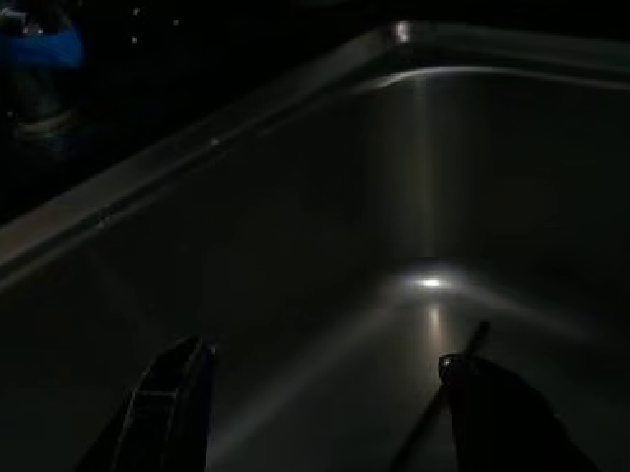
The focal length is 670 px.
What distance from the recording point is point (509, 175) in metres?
0.478

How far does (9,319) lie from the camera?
1.119 ft

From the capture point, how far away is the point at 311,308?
48.9cm

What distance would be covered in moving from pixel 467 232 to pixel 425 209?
38mm

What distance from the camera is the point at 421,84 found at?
1.551 ft

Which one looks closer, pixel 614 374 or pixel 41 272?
pixel 41 272

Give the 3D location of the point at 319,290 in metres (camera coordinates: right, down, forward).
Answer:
(0.003, 0.040, 0.489)

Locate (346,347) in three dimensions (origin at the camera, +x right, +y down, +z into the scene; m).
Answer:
(0.023, 0.084, 0.500)

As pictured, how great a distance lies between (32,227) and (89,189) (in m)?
0.039

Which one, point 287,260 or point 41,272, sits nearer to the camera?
point 41,272

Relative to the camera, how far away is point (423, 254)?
1.734ft

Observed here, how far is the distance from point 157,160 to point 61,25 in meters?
0.093

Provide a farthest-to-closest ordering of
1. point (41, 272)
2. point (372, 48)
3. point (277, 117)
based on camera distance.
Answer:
point (372, 48), point (277, 117), point (41, 272)

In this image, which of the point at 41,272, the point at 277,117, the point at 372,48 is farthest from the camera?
the point at 372,48

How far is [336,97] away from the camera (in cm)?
45.7

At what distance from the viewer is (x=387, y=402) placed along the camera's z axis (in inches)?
18.47

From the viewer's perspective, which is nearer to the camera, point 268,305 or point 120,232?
point 120,232

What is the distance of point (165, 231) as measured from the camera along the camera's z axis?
395 millimetres

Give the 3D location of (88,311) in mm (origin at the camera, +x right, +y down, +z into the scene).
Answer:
(-128, 43, 370)

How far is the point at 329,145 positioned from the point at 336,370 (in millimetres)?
163

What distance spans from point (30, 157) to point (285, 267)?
7.01 inches

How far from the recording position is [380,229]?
50.9 centimetres

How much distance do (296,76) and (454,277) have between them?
199mm
